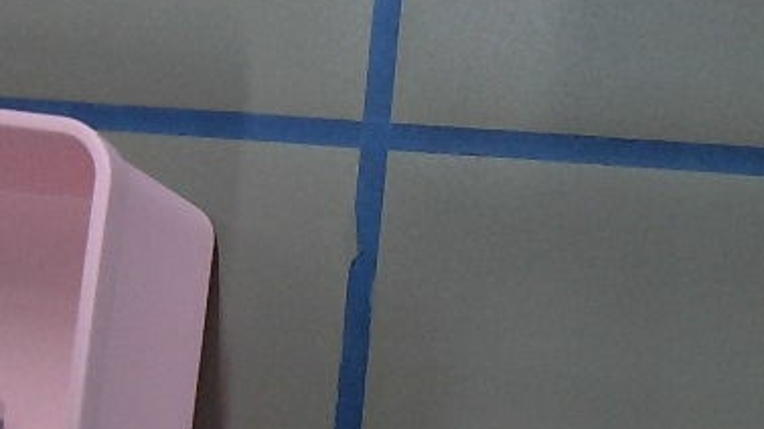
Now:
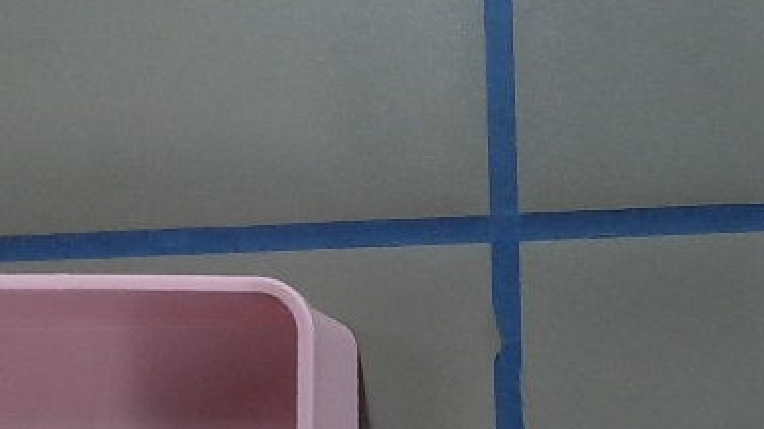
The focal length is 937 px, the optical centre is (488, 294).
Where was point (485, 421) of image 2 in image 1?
[333, 325]
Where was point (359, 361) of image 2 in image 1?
[216, 250]
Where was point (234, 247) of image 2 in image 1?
[108, 125]
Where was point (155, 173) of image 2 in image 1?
[40, 42]
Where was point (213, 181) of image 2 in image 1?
[96, 56]
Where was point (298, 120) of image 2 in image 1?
[187, 5]
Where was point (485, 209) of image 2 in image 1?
[358, 114]
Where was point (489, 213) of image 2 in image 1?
[362, 118]
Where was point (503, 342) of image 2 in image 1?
[361, 249]
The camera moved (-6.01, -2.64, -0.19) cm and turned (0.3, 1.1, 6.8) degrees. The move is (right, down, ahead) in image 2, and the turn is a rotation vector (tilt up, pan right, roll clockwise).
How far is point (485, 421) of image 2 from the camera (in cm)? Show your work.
In image 1: (333, 325)
Lens distortion: small
Without the rotation = (333, 325) rotated by (-0.3, -1.1, -6.8) degrees = (320, 349)
Shift in x = 320 - 485 = -165 px
Pixels from centre = 320 - 488 = -168 px
Depth = (focal length × move right - pixels from centre × move ahead) / shift = (937 × (-6.01) - (-168) × (-0.19)) / (-165) = (-5631.37 - 31.92) / (-165) = -5663.29 / (-165) = 34.3 cm
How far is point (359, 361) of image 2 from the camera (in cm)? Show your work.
In image 1: (216, 250)
Lens distortion: small
Without the rotation = (216, 250) rotated by (-0.3, -1.1, -6.8) degrees = (193, 288)
Shift in x = 193 - 359 = -166 px
Pixels from centre = 193 - 488 = -295 px
Depth = (focal length × move right - pixels from centre × move ahead) / shift = (937 × (-6.01) - (-295) × (-0.19)) / (-166) = (-5631.37 - 56.05) / (-166) = -5687.42 / (-166) = 34.3 cm
